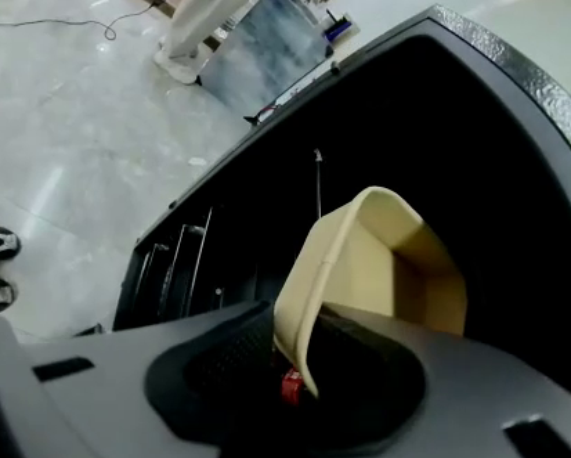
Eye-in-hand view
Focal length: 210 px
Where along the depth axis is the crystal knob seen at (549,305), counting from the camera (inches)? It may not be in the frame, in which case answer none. none
